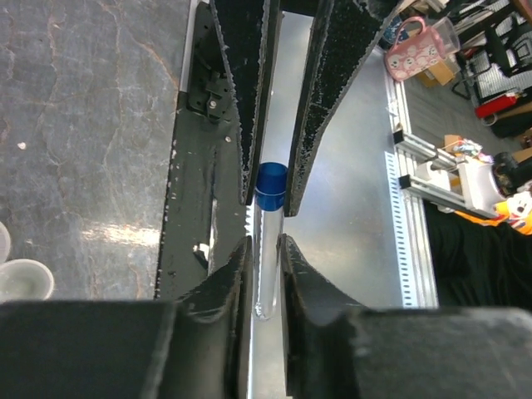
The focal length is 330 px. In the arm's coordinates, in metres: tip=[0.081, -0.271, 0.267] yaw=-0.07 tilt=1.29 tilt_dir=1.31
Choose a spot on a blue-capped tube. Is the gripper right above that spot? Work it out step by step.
Blue-capped tube: at (270, 189)
Where the gripper would land: (138, 287)
Offset right in the picture ≈ -0.020 m, ignoring height (the point only appears right of the landing spot because of the viewpoint)
Offset up in the picture ≈ 0.011 m
Picture right, in the arm's axes = (cos(yaw), sin(yaw)) = (cos(-0.07), sin(-0.07)) = (0.998, -0.070)
Picture up, in the arm's axes = (-sin(yaw), cos(yaw)) = (0.070, 0.998)
Move = offset right · picture right + offset up · picture up = -0.020 · (0.998, -0.070) + 0.011 · (0.070, 0.998) = (-0.019, 0.012) m
Target = tip + move = (0.081, -0.271) + (-0.019, 0.012) = (0.062, -0.259) m
Distance to move = √((-0.019)² + 0.012²) = 0.022 m
Lined up (within 0.02 m)? 0.022 ≥ 0.02, so no
